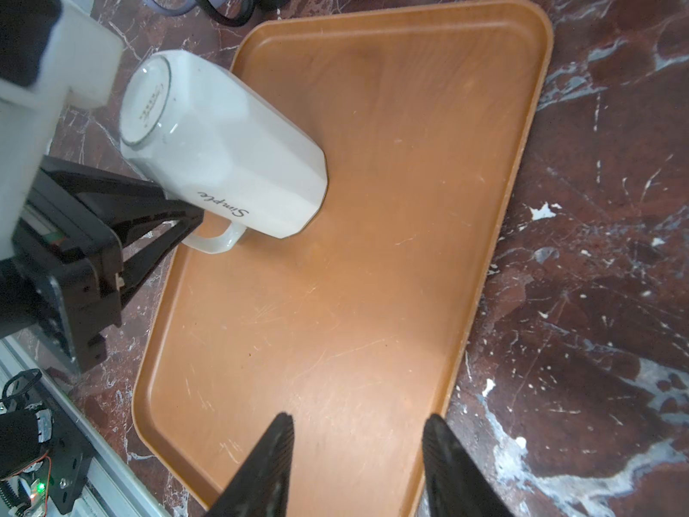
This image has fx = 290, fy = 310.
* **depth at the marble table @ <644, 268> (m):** 0.142
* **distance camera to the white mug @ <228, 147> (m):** 0.167
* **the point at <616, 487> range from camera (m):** 0.135
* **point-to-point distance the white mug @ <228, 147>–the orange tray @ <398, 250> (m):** 0.119
